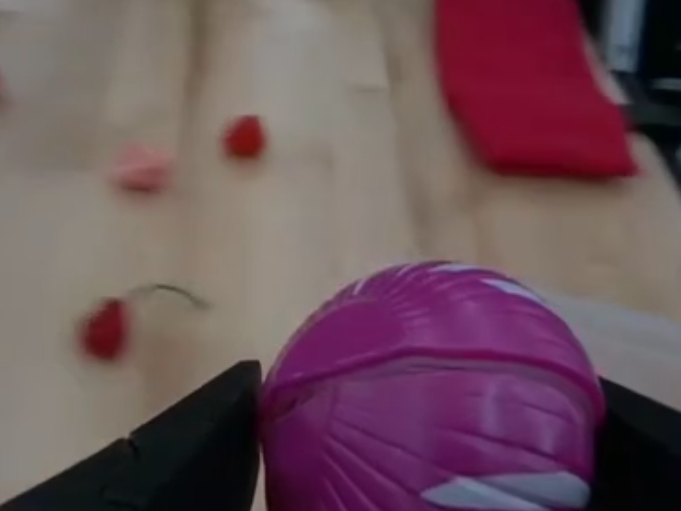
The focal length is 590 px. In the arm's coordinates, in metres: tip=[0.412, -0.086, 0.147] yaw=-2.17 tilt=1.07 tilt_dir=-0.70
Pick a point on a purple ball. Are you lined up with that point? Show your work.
Purple ball: at (429, 439)
Where the gripper would land, going straight down: (404, 393)
Offset right in the picture ≈ -0.004 m
Offset up in the picture ≈ -0.022 m
Picture right, in the arm's axes = (cos(yaw), sin(yaw)) = (cos(-2.17), sin(-2.17)) = (-0.564, -0.826)
Picture up, in the arm's axes = (-sin(yaw), cos(yaw)) = (0.826, -0.564)
Move = offset right × picture right + offset up × picture up = -0.004 × (-0.564, -0.826) + (-0.022) × (0.826, -0.564) = (-0.016, 0.016) m
New position = tip + move = (0.412, -0.086) + (-0.016, 0.016) = (0.396, -0.070) m
Distance to move = √((-0.016)² + 0.016²) = 0.023 m
Lined up (within 0.02 m)? 0.023 ≥ 0.02, so no
